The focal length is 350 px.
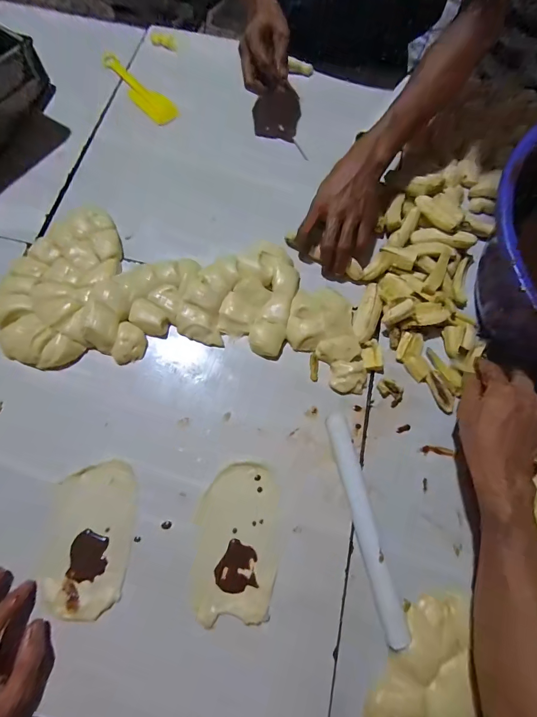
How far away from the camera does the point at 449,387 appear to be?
17.60 inches

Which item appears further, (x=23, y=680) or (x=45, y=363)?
(x=45, y=363)

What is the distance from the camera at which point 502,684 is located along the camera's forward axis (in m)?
0.288

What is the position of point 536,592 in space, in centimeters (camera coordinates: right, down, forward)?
(22.7, 19.8, 29.9)

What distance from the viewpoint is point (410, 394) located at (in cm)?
44.9

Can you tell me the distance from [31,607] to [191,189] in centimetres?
62.6

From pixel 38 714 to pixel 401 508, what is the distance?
1.307ft

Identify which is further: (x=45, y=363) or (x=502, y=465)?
(x=45, y=363)

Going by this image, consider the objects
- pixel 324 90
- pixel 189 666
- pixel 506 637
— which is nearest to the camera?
pixel 506 637

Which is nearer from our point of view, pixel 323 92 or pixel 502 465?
pixel 502 465

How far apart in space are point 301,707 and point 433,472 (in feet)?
0.911

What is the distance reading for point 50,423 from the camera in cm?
51.3

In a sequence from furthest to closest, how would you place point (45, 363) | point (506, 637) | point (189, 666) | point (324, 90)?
point (324, 90), point (45, 363), point (189, 666), point (506, 637)

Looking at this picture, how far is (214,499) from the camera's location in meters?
0.406

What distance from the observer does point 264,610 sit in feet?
1.207

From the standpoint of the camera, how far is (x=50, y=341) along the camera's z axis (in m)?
0.432

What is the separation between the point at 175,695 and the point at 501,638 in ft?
1.011

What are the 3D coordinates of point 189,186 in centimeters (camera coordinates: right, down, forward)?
(-14.2, -30.7, 62.9)

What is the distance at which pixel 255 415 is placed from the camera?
46.0 cm

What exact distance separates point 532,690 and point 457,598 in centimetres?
10.0

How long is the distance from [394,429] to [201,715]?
1.166 feet

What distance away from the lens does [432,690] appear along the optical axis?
0.344 metres

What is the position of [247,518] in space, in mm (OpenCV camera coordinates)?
(-23, 182, 400)
